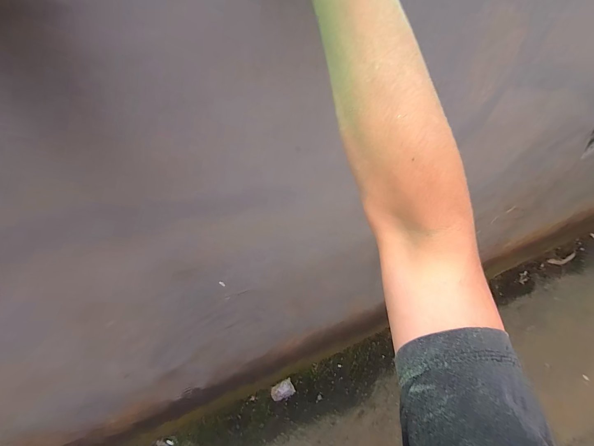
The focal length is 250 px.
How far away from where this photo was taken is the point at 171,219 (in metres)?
0.357

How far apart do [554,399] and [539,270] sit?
801mm

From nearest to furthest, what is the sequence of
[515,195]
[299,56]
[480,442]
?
[480,442], [299,56], [515,195]

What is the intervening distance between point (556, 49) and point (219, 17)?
0.535 metres

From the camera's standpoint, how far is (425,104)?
0.167 m

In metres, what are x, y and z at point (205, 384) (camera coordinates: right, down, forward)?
(-0.336, 0.597, 0.940)

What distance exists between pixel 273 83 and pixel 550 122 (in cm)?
66.3

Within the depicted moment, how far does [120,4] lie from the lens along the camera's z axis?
20.0cm

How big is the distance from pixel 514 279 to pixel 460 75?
5.707ft

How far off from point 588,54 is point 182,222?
2.485 feet

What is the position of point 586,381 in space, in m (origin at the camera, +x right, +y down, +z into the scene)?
(1.346, 0.736, 1.184)

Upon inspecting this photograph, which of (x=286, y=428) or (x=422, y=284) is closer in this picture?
(x=422, y=284)

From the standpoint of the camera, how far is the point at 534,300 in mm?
1537

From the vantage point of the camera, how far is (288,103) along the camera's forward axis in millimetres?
317

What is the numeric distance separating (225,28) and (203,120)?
0.091m

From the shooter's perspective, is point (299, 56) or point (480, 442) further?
point (299, 56)

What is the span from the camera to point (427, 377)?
6.15 inches

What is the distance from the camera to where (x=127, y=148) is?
268mm

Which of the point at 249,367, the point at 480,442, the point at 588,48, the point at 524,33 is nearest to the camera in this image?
the point at 480,442

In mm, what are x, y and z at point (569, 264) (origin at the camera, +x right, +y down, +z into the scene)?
(1859, 284, 1736)

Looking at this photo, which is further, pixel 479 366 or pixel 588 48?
pixel 588 48

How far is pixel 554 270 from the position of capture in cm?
165.4

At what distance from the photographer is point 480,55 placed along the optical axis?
1.205 ft
